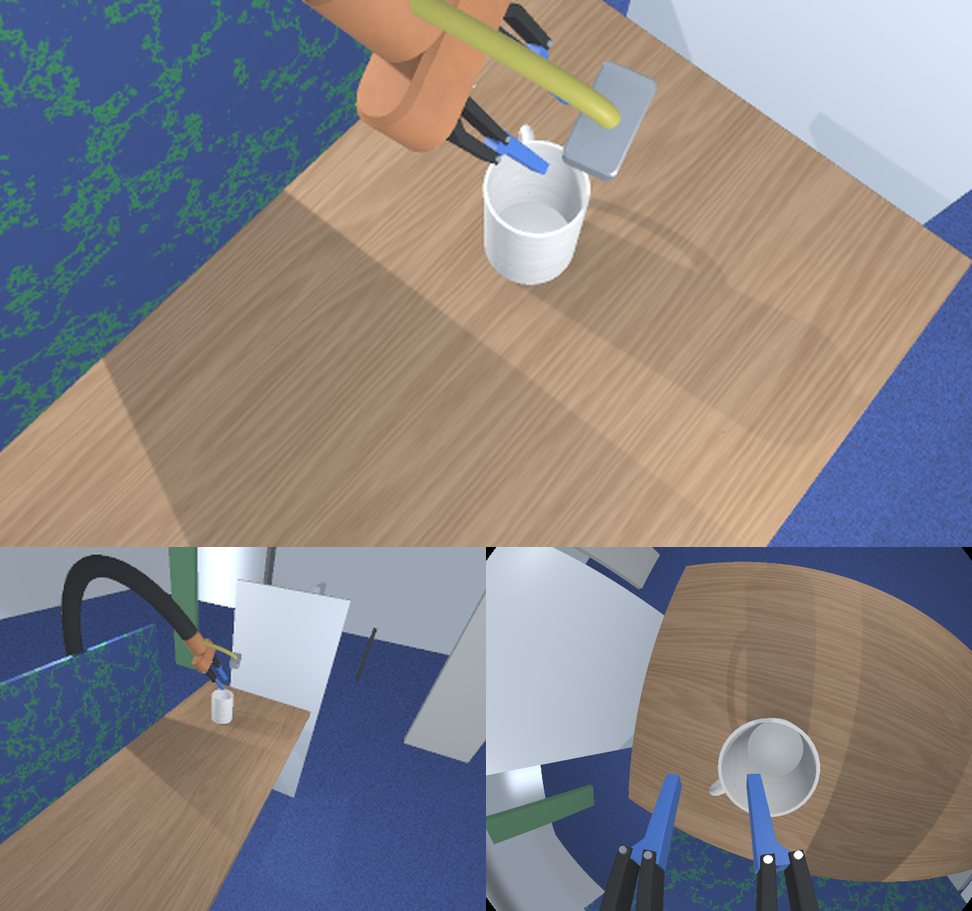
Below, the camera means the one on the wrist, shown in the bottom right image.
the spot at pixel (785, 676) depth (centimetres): 23.9
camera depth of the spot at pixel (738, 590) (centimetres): 24.8
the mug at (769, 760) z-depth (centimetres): 24.9
